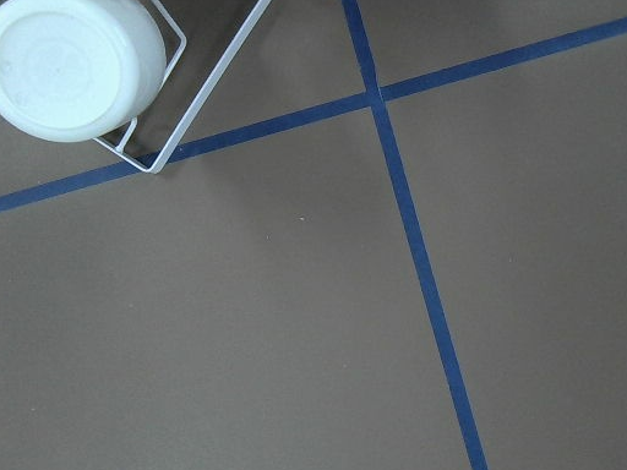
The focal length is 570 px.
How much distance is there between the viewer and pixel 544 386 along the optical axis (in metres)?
0.365

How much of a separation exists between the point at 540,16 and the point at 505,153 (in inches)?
3.54

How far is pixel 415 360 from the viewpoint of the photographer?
37.2cm

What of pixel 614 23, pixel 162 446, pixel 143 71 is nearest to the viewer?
pixel 143 71

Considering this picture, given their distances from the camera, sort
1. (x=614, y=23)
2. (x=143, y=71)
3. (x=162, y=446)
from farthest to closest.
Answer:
(x=162, y=446) > (x=614, y=23) > (x=143, y=71)

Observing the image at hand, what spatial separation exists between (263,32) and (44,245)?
0.669 ft

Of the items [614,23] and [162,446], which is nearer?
[614,23]

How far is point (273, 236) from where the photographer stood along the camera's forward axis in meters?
0.377

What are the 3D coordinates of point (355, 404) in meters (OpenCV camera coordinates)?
(0.028, 0.111, 0.377)

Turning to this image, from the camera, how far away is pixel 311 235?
0.374m

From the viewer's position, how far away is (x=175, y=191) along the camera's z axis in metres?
0.381

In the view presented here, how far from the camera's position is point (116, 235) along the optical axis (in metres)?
0.387

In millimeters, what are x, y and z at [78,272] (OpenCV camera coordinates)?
(-156, 25, 390)

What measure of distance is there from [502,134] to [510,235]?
66mm

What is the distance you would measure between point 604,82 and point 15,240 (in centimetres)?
40.0

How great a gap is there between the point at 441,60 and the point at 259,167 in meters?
0.137

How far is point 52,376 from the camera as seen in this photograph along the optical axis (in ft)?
1.299

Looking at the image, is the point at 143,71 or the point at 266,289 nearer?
the point at 143,71

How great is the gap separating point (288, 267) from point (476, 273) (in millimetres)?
123

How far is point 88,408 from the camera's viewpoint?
0.395 meters

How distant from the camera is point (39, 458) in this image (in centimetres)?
40.0

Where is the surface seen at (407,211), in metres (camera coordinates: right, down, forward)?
(0.061, -0.016, 0.367)
